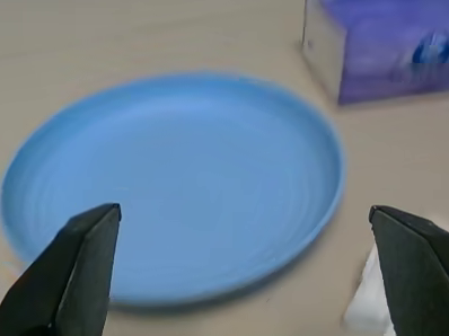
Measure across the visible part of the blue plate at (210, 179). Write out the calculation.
Real span ≈ 17.8 cm
Edge pixels: (7, 235), (339, 144)
Span in pixels = √((339 - 7)² + (235 - 144)²) = 344 px
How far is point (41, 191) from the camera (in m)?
0.253
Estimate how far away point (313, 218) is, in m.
0.219
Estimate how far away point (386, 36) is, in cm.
28.0
